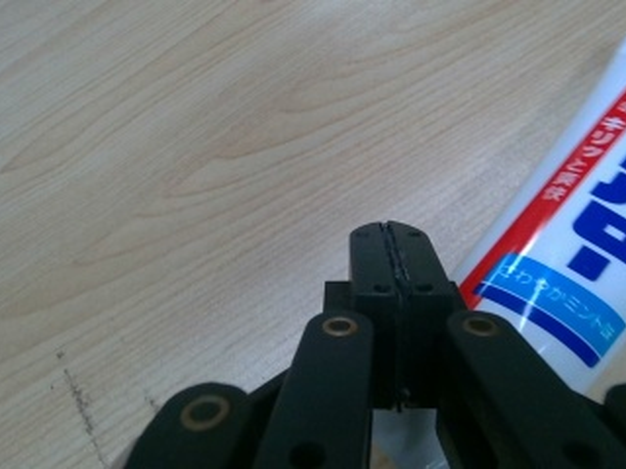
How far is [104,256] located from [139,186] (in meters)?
0.028

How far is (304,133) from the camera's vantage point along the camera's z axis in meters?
0.155

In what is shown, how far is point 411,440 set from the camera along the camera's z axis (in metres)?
0.097

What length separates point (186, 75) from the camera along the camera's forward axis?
173mm

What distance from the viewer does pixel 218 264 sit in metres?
0.146

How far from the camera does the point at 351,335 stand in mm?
68

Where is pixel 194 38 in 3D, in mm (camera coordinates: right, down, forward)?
(-49, -82, 179)

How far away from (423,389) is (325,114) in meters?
0.109

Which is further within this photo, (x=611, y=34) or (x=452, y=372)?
(x=611, y=34)

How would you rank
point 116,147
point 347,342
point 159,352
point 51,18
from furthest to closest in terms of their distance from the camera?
point 51,18
point 116,147
point 159,352
point 347,342

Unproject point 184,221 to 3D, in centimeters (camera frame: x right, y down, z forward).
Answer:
(-4.5, -0.4, 15.3)

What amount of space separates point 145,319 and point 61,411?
38 mm

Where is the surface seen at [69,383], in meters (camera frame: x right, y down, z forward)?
(-0.079, 0.049, 0.142)

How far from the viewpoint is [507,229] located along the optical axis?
0.119m

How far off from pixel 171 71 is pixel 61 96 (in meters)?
0.048

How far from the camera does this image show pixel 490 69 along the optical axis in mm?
150

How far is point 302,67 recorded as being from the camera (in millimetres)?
165

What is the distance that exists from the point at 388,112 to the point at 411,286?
93 mm

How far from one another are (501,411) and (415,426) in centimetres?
5.1

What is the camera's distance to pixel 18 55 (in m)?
0.193

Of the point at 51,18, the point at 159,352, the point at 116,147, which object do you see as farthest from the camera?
the point at 51,18

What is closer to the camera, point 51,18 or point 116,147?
point 116,147

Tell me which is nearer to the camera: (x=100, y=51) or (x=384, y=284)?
(x=384, y=284)
